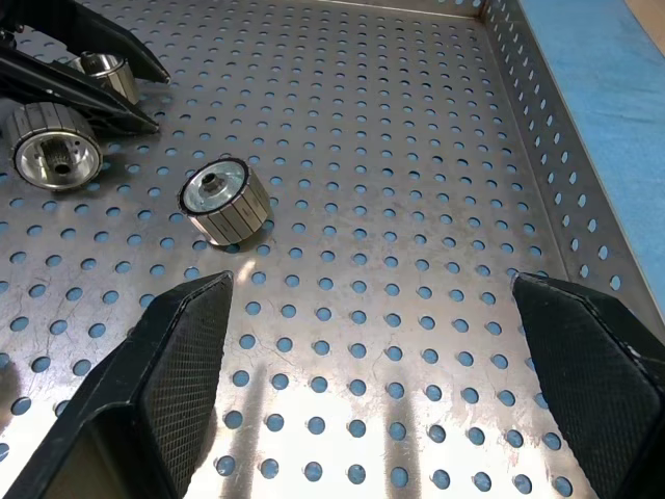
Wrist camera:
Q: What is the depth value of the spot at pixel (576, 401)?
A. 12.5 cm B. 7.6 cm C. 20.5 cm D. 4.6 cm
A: B
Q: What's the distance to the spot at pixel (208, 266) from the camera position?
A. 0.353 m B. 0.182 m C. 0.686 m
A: B
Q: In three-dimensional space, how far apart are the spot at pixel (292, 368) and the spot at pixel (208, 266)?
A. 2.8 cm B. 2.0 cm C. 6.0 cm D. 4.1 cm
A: C
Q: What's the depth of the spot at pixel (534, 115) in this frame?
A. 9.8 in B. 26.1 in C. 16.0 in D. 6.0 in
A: A
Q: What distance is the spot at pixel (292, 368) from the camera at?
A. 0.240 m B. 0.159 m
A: B
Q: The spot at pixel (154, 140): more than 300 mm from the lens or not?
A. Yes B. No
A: B
